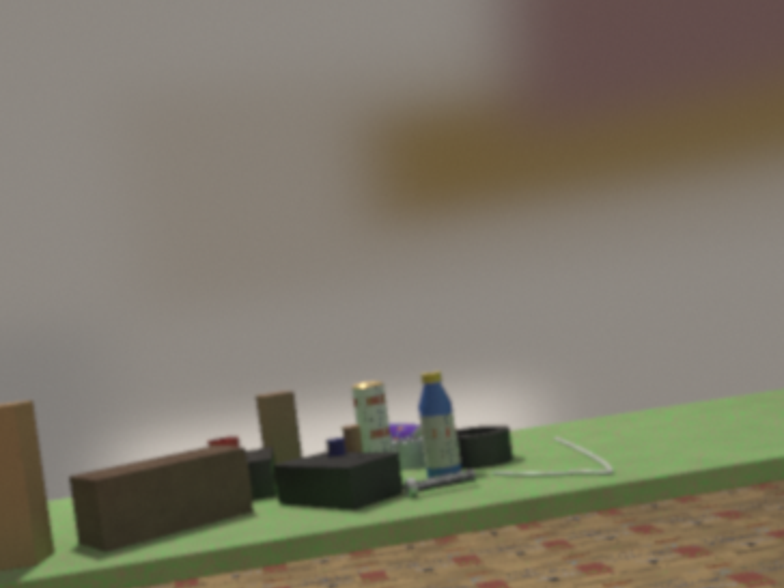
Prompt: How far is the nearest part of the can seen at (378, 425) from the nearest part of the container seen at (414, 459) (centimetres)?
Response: About 2.8 centimeters.

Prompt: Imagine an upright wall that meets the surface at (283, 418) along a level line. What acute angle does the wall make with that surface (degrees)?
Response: About 0 degrees.

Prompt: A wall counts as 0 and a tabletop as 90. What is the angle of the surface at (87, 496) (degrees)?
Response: About 1 degree.

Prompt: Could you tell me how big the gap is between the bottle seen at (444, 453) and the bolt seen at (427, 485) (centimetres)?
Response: About 7.8 centimeters.

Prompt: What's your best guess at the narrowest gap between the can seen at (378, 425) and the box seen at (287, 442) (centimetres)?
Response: About 11.1 centimeters.

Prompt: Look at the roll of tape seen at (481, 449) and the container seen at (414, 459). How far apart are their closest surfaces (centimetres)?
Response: About 2.6 centimeters.

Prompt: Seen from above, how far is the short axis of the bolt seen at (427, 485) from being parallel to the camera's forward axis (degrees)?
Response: About 18 degrees.

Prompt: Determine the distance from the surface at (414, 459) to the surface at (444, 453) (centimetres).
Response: About 11.1 centimeters.

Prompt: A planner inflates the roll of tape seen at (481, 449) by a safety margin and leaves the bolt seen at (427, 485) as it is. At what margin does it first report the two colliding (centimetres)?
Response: About 10.9 centimeters.

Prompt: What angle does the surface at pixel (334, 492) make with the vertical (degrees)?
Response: About 0 degrees.

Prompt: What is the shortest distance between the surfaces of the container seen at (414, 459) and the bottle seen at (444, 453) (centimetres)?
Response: About 6.0 centimeters.

